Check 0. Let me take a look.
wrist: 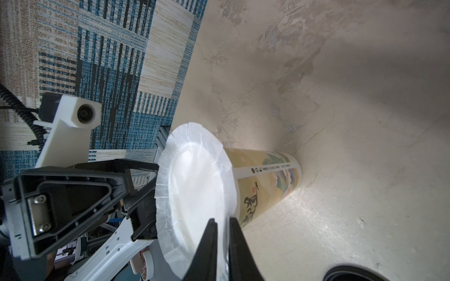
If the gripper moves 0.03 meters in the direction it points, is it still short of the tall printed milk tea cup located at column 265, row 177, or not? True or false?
True
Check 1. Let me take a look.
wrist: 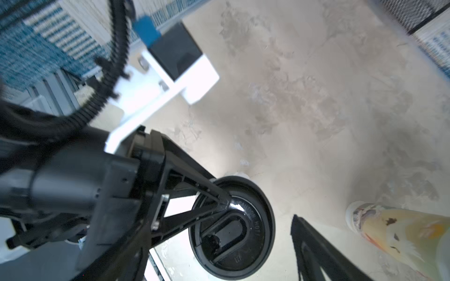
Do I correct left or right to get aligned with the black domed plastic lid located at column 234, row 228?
Right
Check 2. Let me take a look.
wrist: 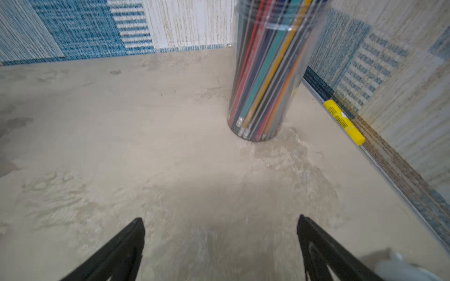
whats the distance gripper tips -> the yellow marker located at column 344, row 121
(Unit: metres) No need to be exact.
About 0.28 meters
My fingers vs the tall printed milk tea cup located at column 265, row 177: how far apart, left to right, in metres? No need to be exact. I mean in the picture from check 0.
0.04 meters to the right
